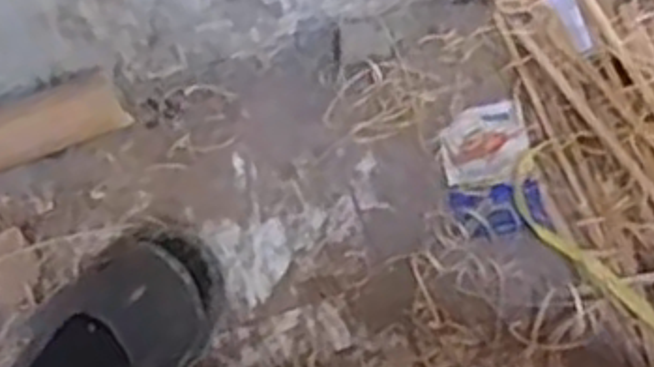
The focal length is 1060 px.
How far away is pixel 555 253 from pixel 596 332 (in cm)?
9.3

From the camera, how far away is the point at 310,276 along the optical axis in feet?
3.489

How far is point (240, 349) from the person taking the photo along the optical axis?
3.363ft

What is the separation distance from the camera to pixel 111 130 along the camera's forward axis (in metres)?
1.140

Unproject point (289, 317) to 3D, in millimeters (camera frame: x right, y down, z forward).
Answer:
(-37, 131, 1042)

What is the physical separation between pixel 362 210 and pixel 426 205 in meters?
0.070

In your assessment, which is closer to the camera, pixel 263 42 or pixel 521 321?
pixel 521 321

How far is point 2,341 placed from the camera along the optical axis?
1033 mm

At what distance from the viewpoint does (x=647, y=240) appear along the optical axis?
1036 millimetres

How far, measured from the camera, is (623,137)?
1.085 meters

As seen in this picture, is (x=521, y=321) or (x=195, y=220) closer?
(x=521, y=321)

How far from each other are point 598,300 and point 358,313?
0.233m

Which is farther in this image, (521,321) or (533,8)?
(533,8)

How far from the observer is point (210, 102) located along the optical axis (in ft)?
3.854

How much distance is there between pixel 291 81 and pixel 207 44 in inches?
4.00

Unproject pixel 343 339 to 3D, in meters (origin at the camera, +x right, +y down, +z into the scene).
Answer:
(0.016, 0.151, 1.025)

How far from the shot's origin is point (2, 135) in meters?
1.104

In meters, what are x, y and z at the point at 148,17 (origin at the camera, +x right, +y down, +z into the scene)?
(-0.182, -0.170, 1.107)

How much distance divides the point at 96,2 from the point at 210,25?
12.7 centimetres

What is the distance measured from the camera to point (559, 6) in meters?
1.184

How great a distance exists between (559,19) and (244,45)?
0.349 metres
